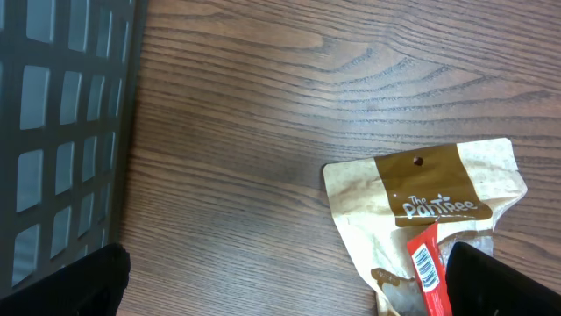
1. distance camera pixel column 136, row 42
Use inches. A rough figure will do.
9in
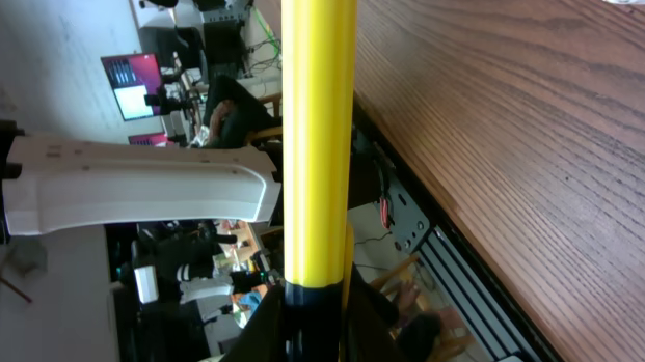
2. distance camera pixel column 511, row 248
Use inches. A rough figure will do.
11in
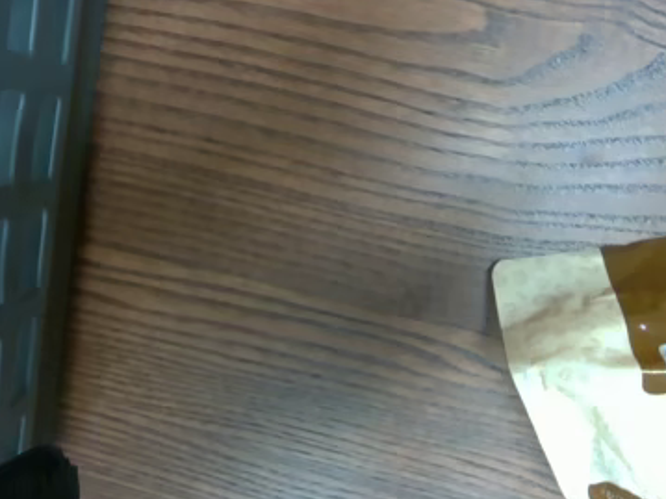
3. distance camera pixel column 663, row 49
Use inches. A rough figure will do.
8in
